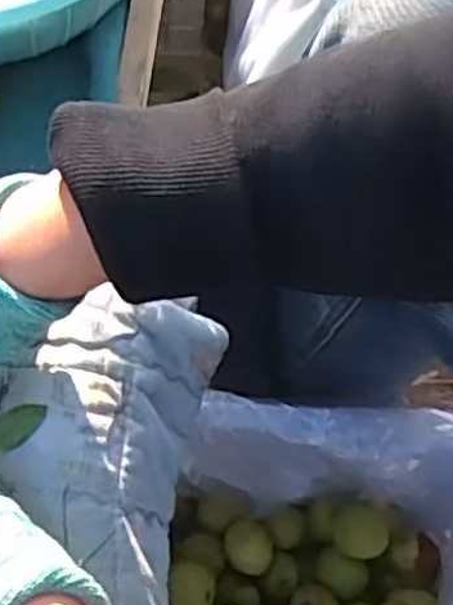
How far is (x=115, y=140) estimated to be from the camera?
28.6 cm

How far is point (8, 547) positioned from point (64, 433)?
8.8 centimetres

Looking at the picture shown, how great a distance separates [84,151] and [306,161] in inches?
2.96

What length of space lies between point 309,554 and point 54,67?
1.271 ft

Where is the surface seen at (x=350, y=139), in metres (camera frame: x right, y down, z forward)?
(0.040, -0.053, 0.275)

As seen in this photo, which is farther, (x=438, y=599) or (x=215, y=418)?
(x=438, y=599)

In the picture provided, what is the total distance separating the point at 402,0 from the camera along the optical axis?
0.340 meters

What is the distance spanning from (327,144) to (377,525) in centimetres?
39.4

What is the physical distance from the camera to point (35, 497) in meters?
0.349

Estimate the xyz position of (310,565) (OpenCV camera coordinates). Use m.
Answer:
(0.059, 0.189, 0.626)

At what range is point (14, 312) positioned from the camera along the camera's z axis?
295 mm

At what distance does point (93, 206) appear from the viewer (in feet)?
0.912

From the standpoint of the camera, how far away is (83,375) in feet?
1.191

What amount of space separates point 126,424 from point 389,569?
32.6cm

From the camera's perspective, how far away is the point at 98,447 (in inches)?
13.99

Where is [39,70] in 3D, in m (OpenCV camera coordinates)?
(-0.108, -0.134, 0.471)

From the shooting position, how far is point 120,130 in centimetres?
28.8

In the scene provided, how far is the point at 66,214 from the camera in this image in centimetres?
28.8
